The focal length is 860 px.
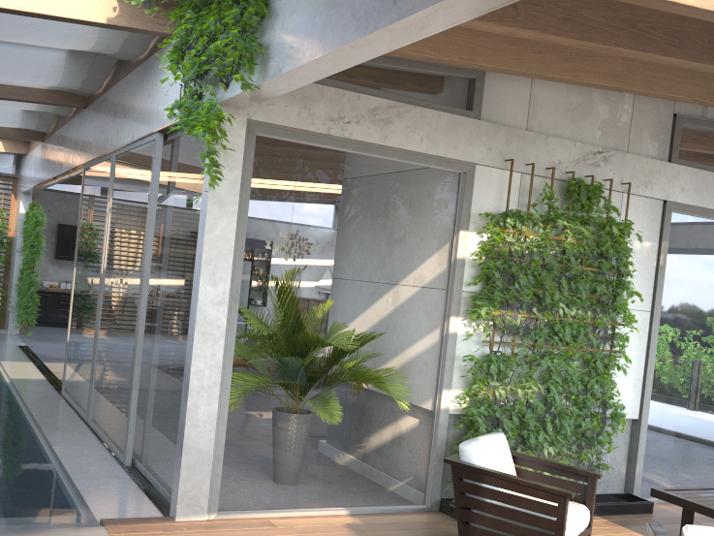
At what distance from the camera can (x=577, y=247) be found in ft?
22.2

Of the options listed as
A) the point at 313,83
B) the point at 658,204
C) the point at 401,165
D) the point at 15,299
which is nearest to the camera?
the point at 313,83

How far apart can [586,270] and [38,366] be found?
8610 mm

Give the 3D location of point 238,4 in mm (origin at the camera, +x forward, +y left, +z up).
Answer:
(4968, 669, 1493)

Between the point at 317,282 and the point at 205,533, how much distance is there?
1.82 metres

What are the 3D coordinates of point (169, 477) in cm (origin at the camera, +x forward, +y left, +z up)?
(612, 134, -150)

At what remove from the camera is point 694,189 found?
7.51m

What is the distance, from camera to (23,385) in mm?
10650

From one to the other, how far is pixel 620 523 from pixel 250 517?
2931 mm

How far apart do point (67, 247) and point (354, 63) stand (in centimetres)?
1659

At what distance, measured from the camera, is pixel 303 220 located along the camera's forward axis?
5.93 metres

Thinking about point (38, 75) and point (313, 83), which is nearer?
point (313, 83)

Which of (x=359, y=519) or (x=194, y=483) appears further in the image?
(x=359, y=519)

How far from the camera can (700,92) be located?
22.3 feet

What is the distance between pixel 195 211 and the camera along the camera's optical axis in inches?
243

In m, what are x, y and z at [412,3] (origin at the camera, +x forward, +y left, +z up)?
(3.35, -0.21, 1.02)

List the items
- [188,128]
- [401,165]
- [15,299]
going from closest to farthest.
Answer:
[188,128] < [401,165] < [15,299]

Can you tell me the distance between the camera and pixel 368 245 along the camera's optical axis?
6.17 m

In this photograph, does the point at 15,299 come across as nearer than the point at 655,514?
No

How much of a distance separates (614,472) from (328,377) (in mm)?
2946

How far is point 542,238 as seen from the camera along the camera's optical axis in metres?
6.61

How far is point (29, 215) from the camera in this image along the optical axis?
15.8 m

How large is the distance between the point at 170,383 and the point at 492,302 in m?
2.47
